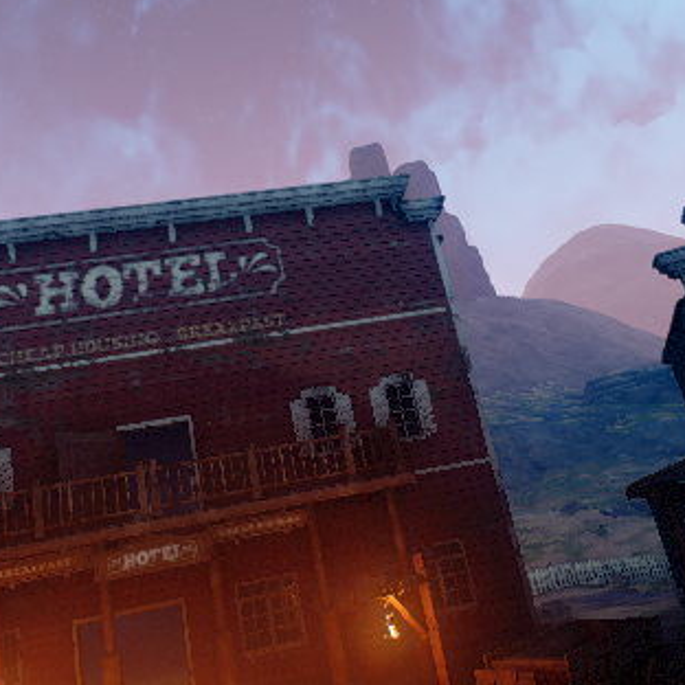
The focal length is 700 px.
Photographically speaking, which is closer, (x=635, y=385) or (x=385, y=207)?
(x=385, y=207)

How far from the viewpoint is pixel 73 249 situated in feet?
57.9

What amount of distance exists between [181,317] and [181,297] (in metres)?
0.53

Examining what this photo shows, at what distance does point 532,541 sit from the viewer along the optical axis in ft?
122

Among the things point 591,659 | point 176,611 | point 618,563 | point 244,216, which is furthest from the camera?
point 618,563

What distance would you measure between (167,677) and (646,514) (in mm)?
29283

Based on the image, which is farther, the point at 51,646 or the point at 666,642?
the point at 666,642

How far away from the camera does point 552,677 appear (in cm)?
1100

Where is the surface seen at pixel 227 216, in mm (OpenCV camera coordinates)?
(-3091, -3384, 18405)

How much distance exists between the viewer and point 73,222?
17.6 metres

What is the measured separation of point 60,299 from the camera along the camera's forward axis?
56.5 feet

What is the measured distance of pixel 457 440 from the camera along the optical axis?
695 inches

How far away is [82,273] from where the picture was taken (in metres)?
17.5

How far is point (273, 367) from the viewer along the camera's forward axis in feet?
57.4

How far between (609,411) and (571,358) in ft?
74.5

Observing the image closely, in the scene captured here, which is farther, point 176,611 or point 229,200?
point 176,611

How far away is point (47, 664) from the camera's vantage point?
49.0 feet

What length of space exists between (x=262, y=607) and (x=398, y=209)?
53.9 ft

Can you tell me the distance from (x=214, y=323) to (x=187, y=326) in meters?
0.66

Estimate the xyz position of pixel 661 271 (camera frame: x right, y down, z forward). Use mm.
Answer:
(6753, -1554, 15136)

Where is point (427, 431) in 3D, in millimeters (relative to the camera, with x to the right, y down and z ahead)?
(2047, 2153, 17529)

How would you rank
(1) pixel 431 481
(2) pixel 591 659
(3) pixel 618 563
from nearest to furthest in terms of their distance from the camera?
(2) pixel 591 659 < (1) pixel 431 481 < (3) pixel 618 563

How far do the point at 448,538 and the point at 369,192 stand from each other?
920 cm
